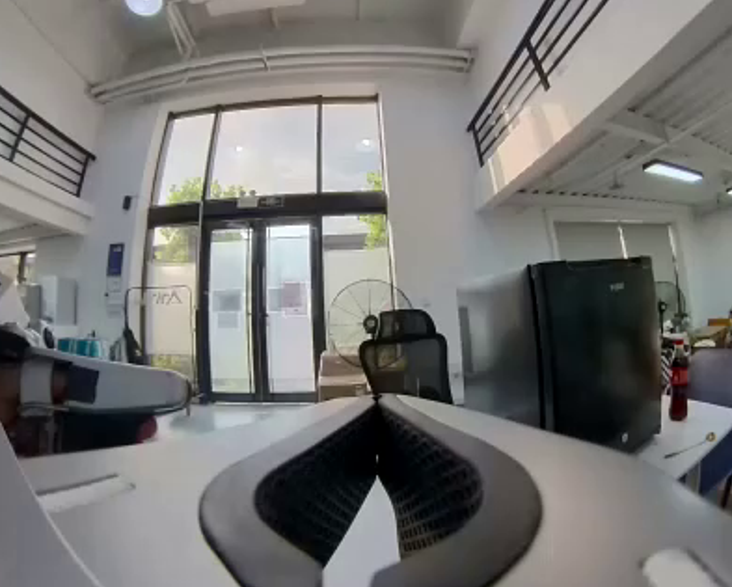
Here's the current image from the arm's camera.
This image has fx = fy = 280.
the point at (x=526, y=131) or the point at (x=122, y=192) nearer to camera the point at (x=526, y=131)
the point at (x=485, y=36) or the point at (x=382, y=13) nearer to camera the point at (x=485, y=36)
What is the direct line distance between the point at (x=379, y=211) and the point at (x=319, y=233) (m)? 0.84 m
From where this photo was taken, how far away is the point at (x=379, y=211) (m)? 3.57 m
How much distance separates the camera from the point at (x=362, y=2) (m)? 2.89 m
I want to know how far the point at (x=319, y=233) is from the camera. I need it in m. 3.57 m
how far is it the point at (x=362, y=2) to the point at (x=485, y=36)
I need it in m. 1.93 m
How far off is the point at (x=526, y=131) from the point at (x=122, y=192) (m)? 5.24 m
